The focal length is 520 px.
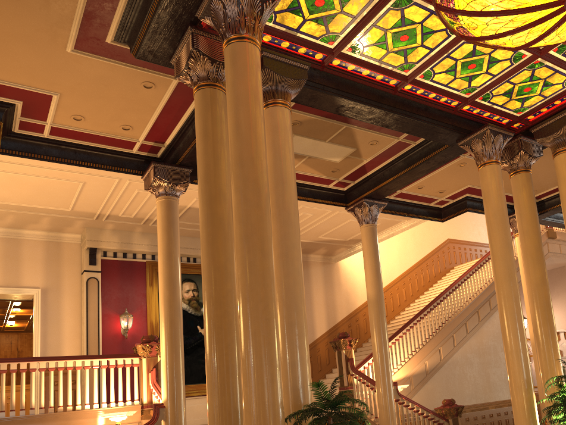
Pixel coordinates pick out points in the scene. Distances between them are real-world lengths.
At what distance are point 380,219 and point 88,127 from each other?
7.64 meters

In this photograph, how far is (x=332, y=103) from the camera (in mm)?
7499

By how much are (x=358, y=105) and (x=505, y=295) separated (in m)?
3.61

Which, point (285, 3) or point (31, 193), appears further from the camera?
point (31, 193)

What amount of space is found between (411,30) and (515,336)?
4506 millimetres

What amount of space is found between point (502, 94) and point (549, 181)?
4.50 m

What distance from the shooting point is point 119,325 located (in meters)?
12.5

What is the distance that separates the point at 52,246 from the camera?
12707 millimetres

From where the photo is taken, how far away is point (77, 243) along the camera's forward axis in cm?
1300

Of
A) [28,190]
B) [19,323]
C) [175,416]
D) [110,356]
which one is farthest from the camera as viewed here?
[19,323]

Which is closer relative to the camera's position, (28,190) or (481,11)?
(481,11)

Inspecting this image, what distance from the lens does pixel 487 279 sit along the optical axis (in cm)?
1520

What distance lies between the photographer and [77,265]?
42.0 feet

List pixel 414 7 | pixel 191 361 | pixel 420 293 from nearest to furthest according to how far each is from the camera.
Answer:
pixel 414 7 < pixel 191 361 < pixel 420 293

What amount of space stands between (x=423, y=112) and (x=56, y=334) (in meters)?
9.29

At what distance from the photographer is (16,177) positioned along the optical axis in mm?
10010

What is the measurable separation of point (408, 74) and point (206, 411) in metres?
9.38

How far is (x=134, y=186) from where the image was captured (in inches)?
420

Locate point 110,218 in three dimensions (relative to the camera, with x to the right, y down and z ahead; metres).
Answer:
(-3.83, 0.17, 12.16)

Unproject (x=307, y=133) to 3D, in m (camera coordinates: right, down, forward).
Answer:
(0.40, -1.27, 8.87)

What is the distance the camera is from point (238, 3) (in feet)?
17.7

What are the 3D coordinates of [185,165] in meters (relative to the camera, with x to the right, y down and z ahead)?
(-1.59, -0.74, 9.00)

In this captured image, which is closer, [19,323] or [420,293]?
[19,323]
